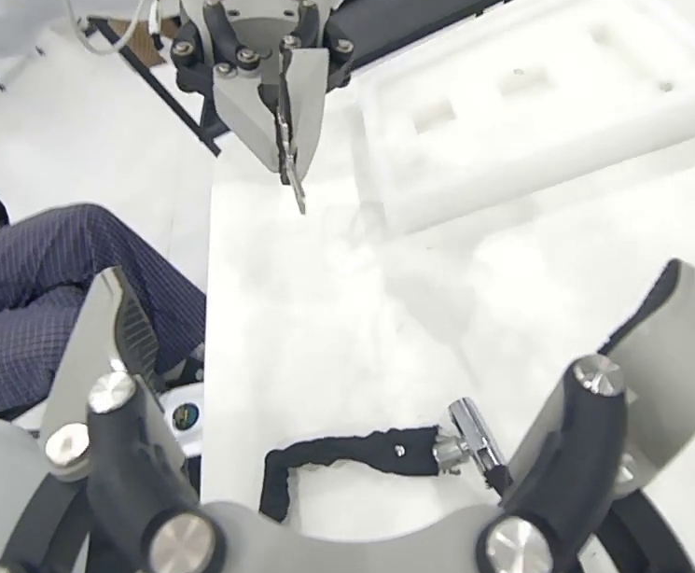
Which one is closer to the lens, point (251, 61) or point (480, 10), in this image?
point (251, 61)
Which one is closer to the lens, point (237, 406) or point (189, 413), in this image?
point (237, 406)
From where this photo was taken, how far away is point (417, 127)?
42.1 cm
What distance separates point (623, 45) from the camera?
36.5 cm
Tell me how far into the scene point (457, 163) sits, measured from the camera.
37.8 cm
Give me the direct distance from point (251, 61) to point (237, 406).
30.6 cm
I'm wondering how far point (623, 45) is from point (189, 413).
72.7 cm
